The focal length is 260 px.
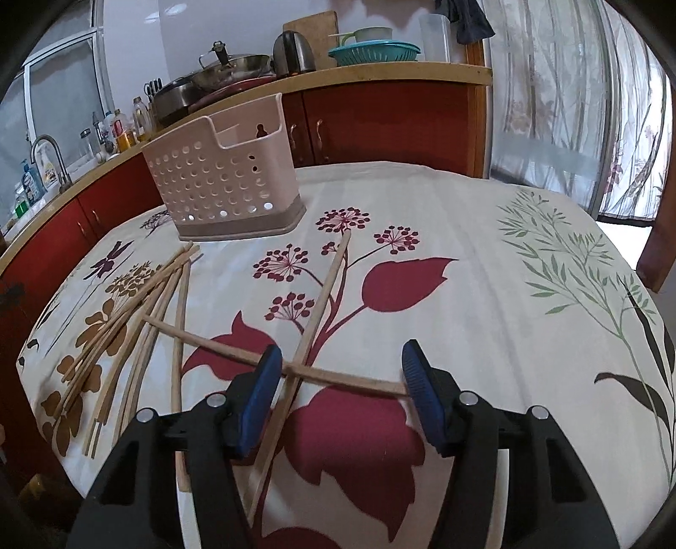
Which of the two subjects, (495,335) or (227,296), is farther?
(227,296)

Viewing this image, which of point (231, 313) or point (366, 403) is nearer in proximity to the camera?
point (366, 403)

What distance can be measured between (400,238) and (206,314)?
0.600 feet

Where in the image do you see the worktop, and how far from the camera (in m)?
(486, 262), 0.193 m

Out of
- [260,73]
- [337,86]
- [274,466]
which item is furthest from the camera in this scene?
[260,73]

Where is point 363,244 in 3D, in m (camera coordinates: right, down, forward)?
(0.021, -0.037, 0.233)

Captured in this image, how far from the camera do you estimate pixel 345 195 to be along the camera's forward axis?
0.317 m

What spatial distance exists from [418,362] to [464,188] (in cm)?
28.6

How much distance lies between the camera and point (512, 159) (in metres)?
0.927

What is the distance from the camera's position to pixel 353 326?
0.167 meters

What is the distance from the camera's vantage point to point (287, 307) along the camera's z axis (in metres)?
0.188

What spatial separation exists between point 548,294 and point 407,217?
159mm

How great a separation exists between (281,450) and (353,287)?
12.3 cm

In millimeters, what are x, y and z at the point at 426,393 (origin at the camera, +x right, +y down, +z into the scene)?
(31, 38, 83)

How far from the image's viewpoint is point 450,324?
156 mm

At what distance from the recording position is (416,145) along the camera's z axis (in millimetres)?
469

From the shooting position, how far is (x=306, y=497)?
0.302 feet

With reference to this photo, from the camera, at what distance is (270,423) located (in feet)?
0.399
